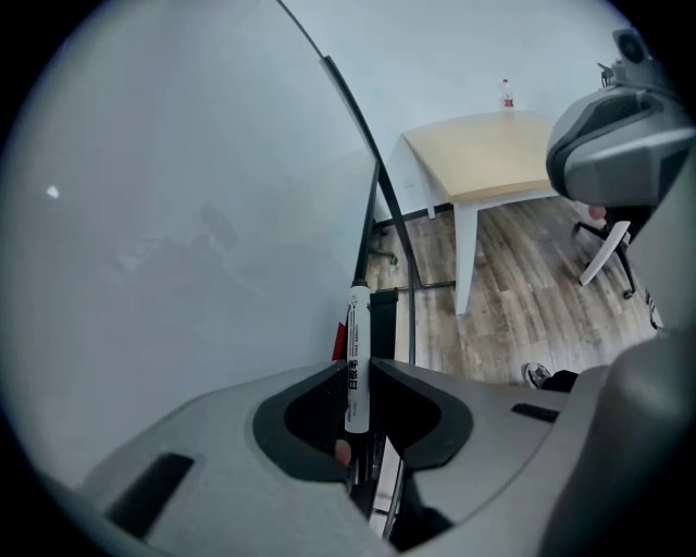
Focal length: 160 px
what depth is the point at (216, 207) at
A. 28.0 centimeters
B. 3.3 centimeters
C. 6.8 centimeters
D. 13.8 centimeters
C
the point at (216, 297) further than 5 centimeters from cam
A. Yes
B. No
A
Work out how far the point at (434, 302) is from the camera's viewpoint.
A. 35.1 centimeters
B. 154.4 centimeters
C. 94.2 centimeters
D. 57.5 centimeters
C
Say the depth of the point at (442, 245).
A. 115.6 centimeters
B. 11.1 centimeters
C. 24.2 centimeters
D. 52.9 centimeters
A
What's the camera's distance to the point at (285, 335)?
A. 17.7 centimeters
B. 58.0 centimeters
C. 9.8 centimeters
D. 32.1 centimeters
C
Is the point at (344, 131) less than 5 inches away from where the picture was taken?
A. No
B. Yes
A
